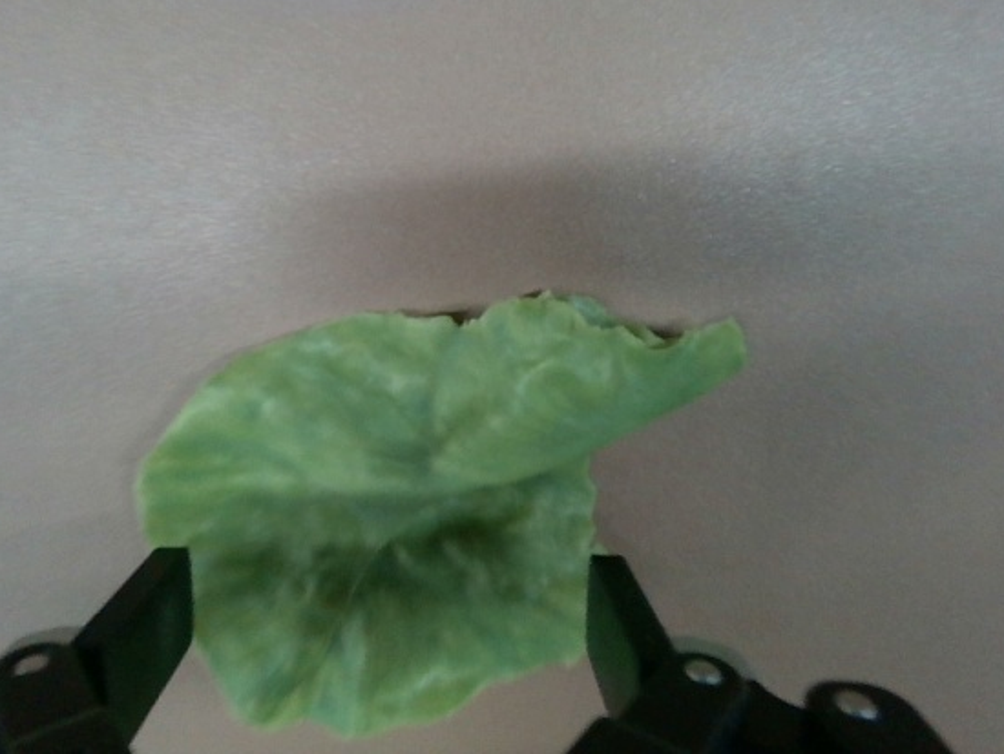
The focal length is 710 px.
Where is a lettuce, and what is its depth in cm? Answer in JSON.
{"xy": [375, 488], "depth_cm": 16.7}
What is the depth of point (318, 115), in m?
0.17
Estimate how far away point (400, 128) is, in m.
0.17
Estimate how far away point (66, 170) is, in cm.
16.7
